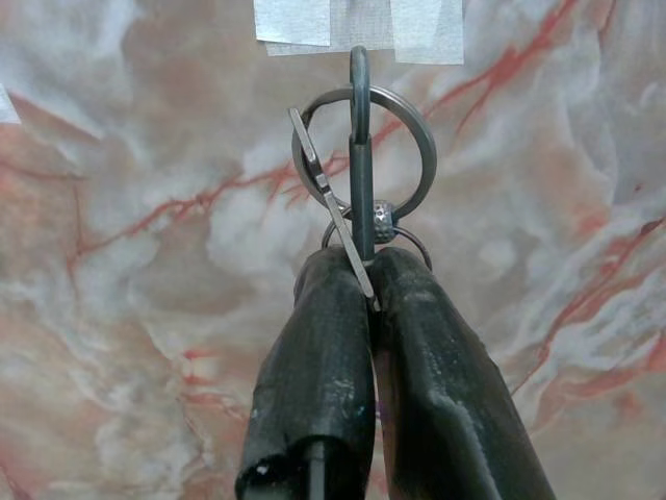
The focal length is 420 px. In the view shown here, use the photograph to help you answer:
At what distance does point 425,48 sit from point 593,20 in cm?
8.4

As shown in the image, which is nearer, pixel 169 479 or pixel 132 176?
pixel 132 176

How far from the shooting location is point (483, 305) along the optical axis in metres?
0.279

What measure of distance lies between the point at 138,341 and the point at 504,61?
0.845 ft

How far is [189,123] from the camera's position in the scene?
7.90 inches

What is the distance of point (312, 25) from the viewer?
187mm

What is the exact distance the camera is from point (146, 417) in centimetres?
28.9

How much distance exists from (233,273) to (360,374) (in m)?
0.191

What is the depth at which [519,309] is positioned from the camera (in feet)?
0.937

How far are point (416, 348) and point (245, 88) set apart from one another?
168 millimetres

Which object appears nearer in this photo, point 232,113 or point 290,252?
point 232,113

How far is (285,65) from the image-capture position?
19.3cm

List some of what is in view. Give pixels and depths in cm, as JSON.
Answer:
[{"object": "keys", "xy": [358, 172], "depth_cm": 8.9}]

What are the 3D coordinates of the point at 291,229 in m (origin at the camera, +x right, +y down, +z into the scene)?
(-0.021, -0.008, 0.234)

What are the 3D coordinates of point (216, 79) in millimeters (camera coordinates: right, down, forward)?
(-52, -76, 193)

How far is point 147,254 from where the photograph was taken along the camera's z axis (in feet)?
0.756

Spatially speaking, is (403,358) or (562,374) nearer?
(403,358)

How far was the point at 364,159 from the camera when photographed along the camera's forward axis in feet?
0.291
